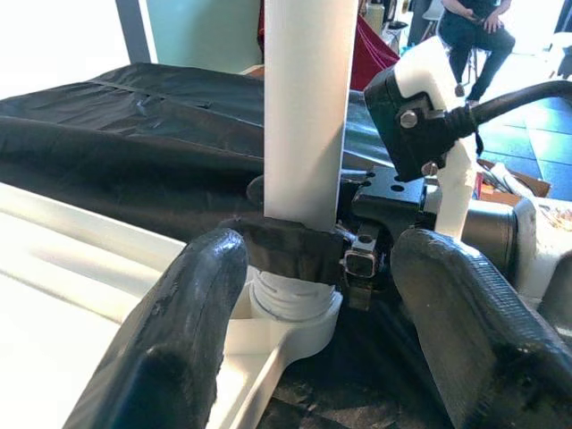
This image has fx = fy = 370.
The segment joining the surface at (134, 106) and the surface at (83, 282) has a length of 37.5 cm.
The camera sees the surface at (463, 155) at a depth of 14.1 cm.
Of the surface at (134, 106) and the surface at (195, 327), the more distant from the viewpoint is the surface at (134, 106).
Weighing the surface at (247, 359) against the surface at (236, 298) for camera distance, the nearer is the surface at (236, 298).
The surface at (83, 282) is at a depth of 22.3 cm.
